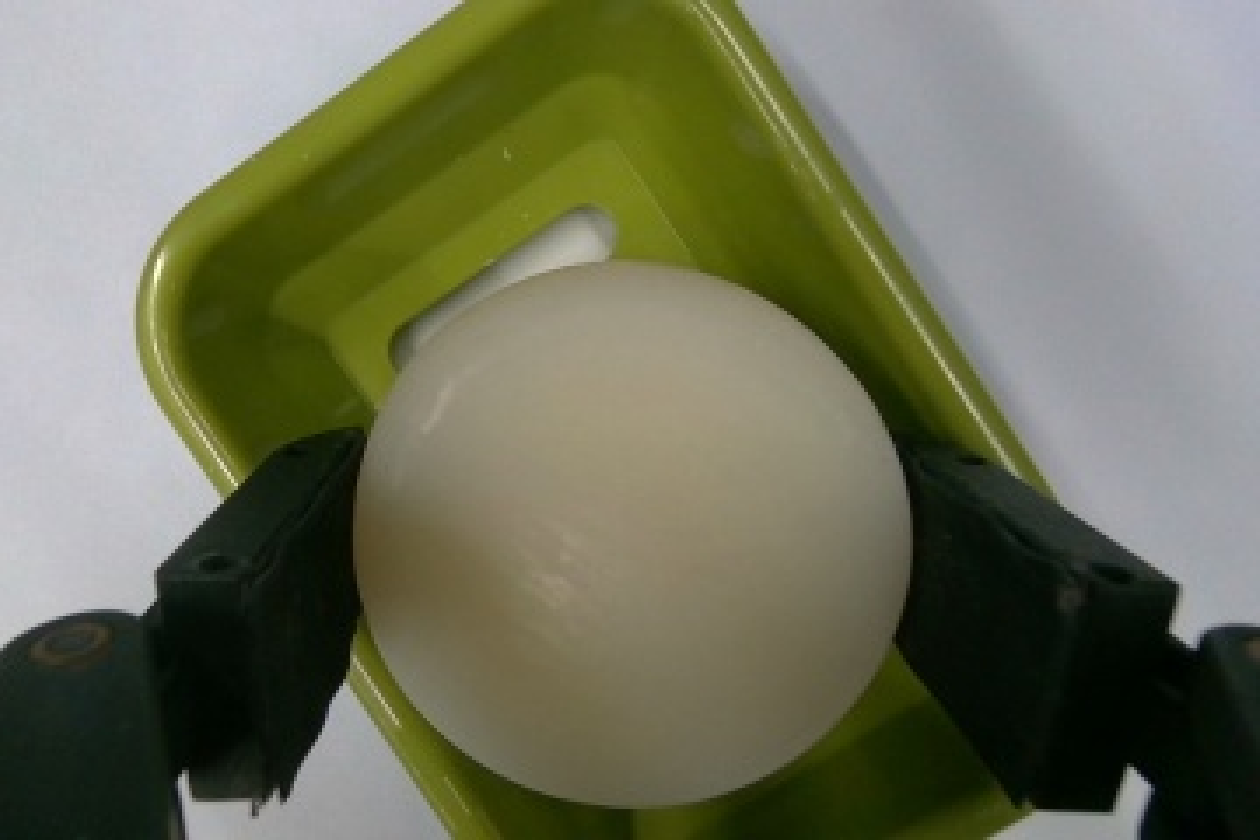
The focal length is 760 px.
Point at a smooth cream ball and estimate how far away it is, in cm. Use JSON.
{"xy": [635, 516], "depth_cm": 7.3}
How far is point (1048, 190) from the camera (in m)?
0.124
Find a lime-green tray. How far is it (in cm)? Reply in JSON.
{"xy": [554, 106], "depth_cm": 11.5}
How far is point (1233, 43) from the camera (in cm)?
12.0
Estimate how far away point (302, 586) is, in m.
0.073
